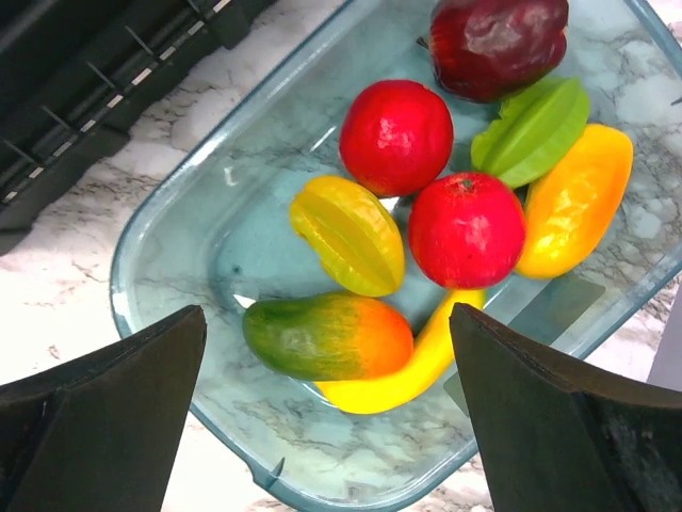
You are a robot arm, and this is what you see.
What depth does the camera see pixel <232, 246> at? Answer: about 0.327 m
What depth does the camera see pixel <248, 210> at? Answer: about 0.324 m
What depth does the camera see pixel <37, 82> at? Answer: about 0.185 m
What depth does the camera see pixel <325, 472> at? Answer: about 0.350 m
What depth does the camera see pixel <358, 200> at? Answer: about 0.278 m
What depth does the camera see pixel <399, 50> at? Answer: about 0.312 m
